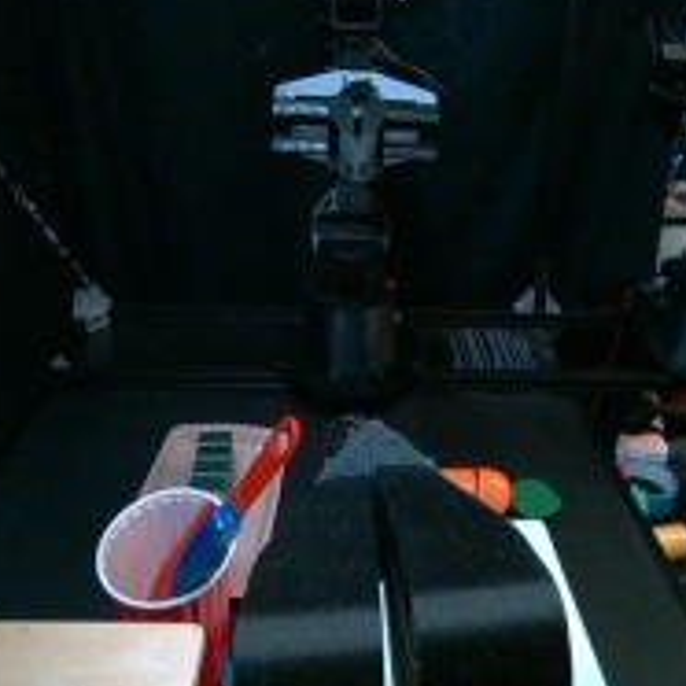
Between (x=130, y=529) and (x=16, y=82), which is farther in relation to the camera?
(x=16, y=82)

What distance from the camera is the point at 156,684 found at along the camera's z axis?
0.988ft

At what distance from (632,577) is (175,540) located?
40.3cm

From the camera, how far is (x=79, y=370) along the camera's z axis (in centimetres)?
75.7

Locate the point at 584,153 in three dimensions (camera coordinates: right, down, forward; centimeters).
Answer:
(37.7, -22.2, 88.4)

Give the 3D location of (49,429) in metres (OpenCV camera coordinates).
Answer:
(-0.352, 0.078, 0.684)

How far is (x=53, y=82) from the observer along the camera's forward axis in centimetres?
80.0

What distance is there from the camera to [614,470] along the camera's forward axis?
0.62 m

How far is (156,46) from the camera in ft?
2.72

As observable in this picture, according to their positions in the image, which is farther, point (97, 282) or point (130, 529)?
point (97, 282)

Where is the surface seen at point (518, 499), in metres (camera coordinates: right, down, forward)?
(0.184, 0.124, 0.590)

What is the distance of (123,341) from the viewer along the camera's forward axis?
0.83m

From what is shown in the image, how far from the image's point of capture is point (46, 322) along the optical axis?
78.8 centimetres

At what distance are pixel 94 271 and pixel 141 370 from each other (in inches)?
7.87

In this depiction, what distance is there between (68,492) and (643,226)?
33.36 inches

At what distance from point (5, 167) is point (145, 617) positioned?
0.54 meters

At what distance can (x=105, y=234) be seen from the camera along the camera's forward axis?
88.3 centimetres

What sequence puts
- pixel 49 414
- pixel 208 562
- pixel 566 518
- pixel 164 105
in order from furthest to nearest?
pixel 164 105 → pixel 49 414 → pixel 566 518 → pixel 208 562

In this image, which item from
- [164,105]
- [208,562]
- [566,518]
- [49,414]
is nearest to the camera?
[208,562]

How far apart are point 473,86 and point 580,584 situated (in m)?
0.57

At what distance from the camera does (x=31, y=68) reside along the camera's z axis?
30.24 inches

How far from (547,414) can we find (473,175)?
1.070 ft

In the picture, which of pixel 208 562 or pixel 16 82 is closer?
pixel 208 562
